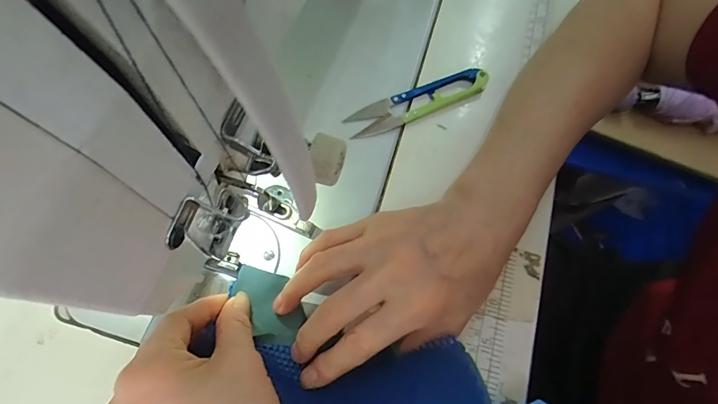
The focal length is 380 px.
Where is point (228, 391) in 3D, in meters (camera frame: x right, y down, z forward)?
(-0.057, 0.084, 0.169)

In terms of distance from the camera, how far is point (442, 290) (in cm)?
19.4

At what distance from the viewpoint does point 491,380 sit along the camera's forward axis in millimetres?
234

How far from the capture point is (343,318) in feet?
0.658

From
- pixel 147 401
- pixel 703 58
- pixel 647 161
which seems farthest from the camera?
pixel 647 161

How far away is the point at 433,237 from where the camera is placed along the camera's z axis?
0.208 meters

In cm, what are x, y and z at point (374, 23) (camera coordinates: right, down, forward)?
(1.6, -17.0, 36.8)

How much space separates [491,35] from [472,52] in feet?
0.084

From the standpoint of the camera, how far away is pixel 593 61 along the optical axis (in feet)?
0.846

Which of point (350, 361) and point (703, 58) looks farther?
point (703, 58)

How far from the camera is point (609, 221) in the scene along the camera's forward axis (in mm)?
1060

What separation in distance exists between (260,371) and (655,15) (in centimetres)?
33.1

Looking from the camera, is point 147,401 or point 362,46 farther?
point 362,46

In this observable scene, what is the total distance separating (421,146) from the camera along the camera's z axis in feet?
0.959

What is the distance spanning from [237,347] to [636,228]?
119.7cm

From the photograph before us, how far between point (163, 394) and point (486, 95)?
28.2cm

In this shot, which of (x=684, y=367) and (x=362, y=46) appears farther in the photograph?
(x=362, y=46)

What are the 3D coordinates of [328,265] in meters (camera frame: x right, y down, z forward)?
(-0.017, 0.036, 0.215)

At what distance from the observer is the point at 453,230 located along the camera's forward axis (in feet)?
0.700

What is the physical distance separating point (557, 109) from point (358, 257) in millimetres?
164

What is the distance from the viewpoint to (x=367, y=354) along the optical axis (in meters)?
0.198

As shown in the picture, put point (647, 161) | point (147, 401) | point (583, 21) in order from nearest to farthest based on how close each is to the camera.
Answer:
point (147, 401) < point (583, 21) < point (647, 161)
